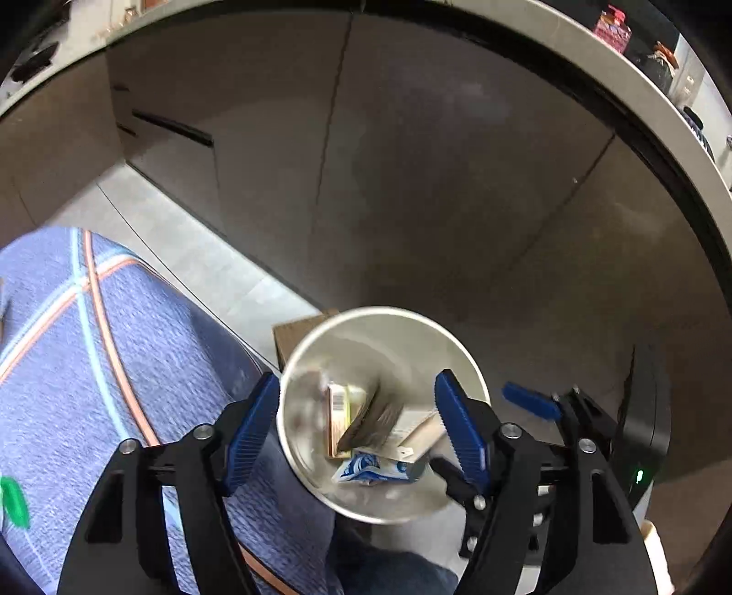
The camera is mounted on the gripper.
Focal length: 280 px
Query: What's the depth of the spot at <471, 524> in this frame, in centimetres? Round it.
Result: 11
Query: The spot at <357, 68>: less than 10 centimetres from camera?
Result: Nope
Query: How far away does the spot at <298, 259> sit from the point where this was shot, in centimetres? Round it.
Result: 66
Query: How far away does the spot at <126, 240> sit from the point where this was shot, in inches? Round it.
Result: 30
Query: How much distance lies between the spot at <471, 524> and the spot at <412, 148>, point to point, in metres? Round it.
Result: 0.38
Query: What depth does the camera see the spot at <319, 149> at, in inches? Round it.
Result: 16
